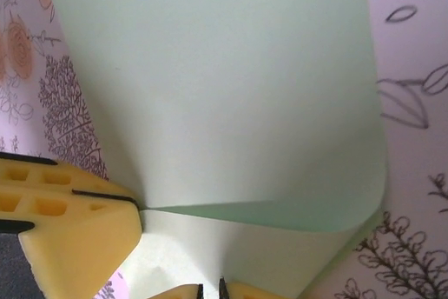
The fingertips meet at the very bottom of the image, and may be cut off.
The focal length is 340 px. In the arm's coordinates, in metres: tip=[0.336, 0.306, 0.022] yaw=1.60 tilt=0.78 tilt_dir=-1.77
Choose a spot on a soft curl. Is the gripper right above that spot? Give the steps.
Soft curl: at (223, 83)
Where the gripper would land: (230, 286)
Offset right in the image ≈ -0.001 m
Offset up in the image ≈ 0.058 m
Image right, in the arm's axes = (cos(yaw), sin(yaw)) = (cos(1.60), sin(1.60)) = (-0.029, 1.000)
Image up, in the arm's axes = (-sin(yaw), cos(yaw)) = (-1.000, -0.029)
Move = offset right * image right + offset up * image up = -0.001 * (-0.029, 1.000) + 0.058 * (-1.000, -0.029) = (-0.058, -0.003) m
New position = tip + move = (0.336, 0.306) + (-0.058, -0.003) = (0.278, 0.303) m
Distance to move = sqrt((-0.058)^2 + (-0.003)^2) = 0.058 m
Lined up (within 0.02 m)? 0.058 >= 0.02, so no
